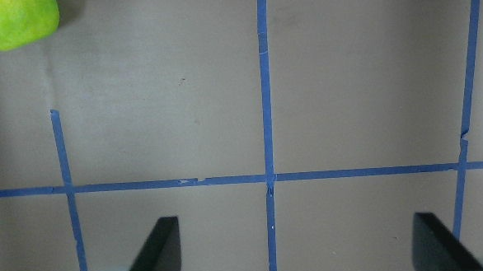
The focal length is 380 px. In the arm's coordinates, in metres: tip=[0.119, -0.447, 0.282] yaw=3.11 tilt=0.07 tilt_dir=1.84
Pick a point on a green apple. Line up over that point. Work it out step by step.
Green apple: pixel (28, 2)
Where the gripper would land: (271, 93)
Error right in the image ≈ -0.225 m
Error up in the image ≈ 0.104 m
Image right, in the arm's axes = (cos(yaw), sin(yaw)) = (cos(3.11), sin(3.11)) = (-1.000, 0.032)
Image up, in the arm's axes = (-sin(yaw), cos(yaw)) = (-0.032, -1.000)
Move = error right × image right + error up × image up = -0.225 × (-1.000, 0.032) + 0.104 × (-0.032, -1.000) = (0.222, -0.111) m
New position = tip + move = (0.119, -0.447) + (0.222, -0.111) = (0.341, -0.558) m
Length of the move = √(0.222² + (-0.111)²) = 0.248 m
Lined up already (within 0.02 m)? 0.248 ≥ 0.02, so no
